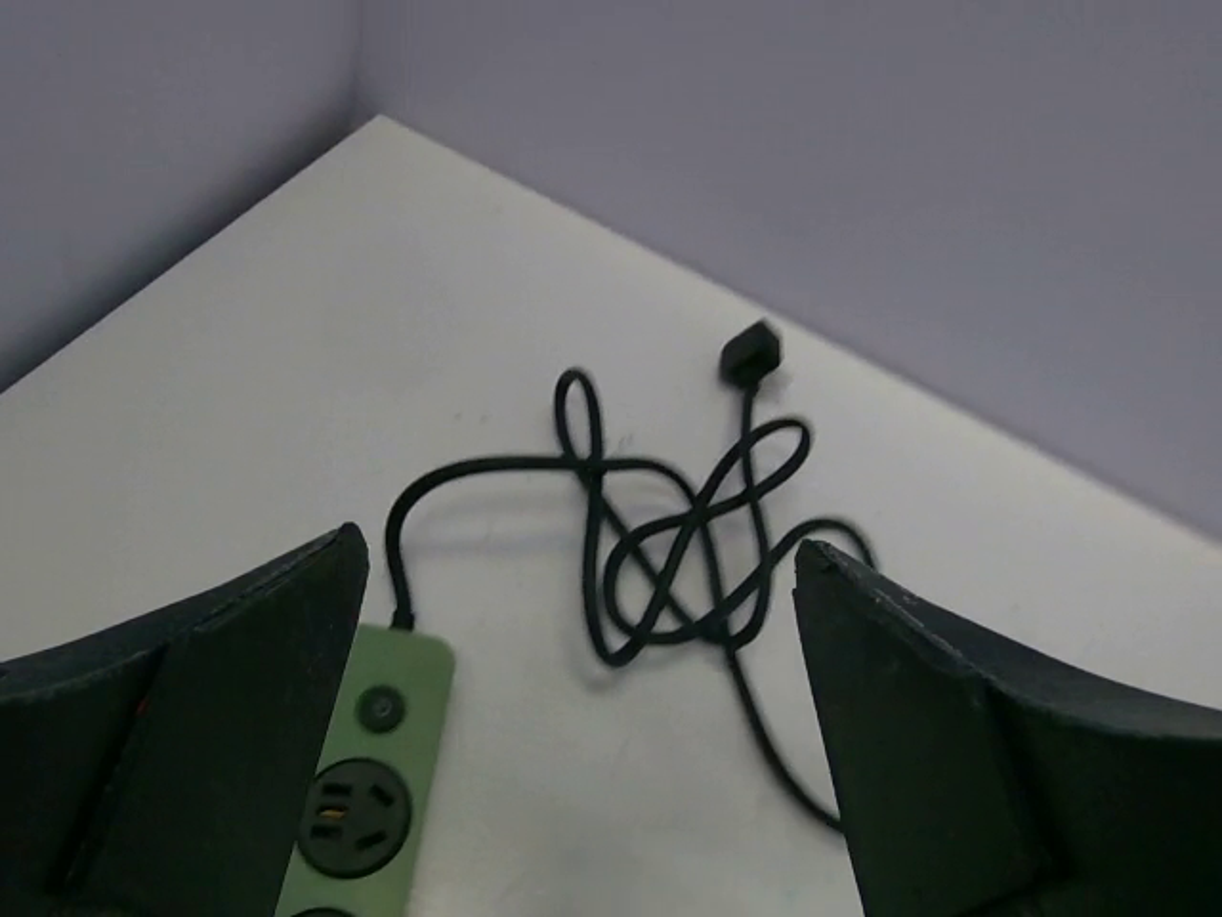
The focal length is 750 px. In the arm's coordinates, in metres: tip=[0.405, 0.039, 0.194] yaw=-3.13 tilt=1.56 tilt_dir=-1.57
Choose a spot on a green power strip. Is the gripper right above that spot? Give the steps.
Green power strip: pixel (363, 820)
Spot straight below the gripper: (446, 790)
Error right in the picture: about -0.028 m
Error up in the picture: about -0.020 m
Picture right, in the arm's axes = (cos(yaw), sin(yaw)) = (cos(-3.13), sin(-3.13)) = (-1.000, -0.012)
Picture up, in the arm's axes = (-sin(yaw), cos(yaw)) = (0.012, -1.000)
Move = error right * picture right + error up * picture up = -0.028 * (-1.000, -0.012) + (-0.020) * (0.012, -1.000) = (0.028, 0.020) m
New position = tip + move = (0.405, 0.039) + (0.028, 0.020) = (0.433, 0.059) m
Length of the move = sqrt(0.028^2 + 0.020^2) = 0.034 m
Lined up (within 0.02 m)? 0.034 >= 0.02, so no
